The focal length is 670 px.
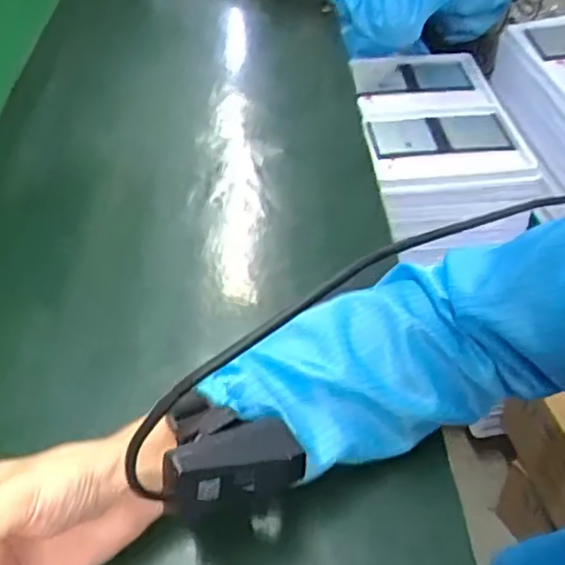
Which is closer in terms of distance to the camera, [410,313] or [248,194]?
[410,313]

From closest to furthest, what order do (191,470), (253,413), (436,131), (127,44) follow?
(191,470), (253,413), (436,131), (127,44)

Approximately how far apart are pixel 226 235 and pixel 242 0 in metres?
0.636

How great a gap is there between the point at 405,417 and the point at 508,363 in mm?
69

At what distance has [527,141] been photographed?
0.845m

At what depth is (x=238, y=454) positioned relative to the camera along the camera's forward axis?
13.01 inches

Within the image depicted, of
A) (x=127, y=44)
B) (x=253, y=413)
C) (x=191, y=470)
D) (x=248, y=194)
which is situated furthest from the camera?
(x=127, y=44)

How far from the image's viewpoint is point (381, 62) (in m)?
0.992

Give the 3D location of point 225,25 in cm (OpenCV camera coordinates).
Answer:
(-9.4, -42.6, 109.8)

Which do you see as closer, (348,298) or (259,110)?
(348,298)

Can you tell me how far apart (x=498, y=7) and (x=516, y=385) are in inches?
36.61

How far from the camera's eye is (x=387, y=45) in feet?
3.271

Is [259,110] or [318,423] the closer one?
[318,423]

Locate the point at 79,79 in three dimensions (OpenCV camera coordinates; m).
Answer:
(-0.357, -0.357, 1.166)

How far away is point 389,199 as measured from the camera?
2.586ft

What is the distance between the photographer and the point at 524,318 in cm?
36.3

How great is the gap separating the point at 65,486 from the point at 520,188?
0.650 metres

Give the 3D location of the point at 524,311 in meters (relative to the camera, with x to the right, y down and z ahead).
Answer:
(0.132, 0.016, 0.362)

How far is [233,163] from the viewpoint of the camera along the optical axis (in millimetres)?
656

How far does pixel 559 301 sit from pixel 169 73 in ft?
3.160

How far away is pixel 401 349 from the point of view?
0.397 m

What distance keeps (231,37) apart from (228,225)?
64.2 cm

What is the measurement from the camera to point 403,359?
0.397 meters
